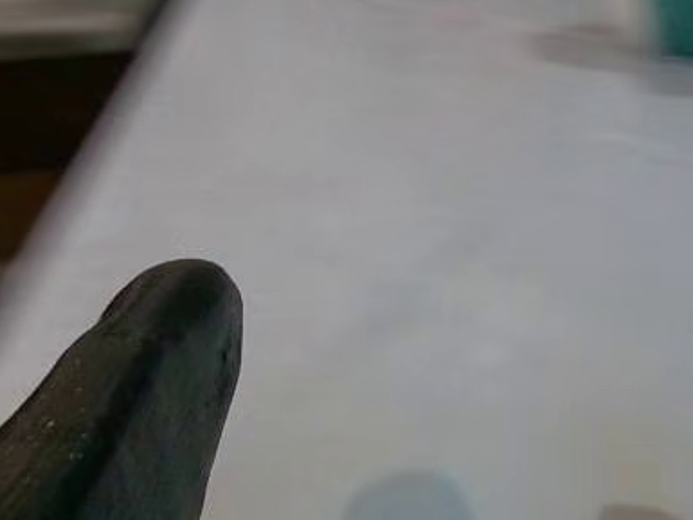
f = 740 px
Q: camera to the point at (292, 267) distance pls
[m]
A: 0.192 metres from the camera.
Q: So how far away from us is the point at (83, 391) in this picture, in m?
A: Estimated at 0.070 metres.
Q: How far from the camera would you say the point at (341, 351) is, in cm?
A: 16.1 centimetres.
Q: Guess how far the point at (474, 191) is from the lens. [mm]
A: Around 219 millimetres.
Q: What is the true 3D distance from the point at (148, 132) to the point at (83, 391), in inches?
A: It comes to 9.0 inches.
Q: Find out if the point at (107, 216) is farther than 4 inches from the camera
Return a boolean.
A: True
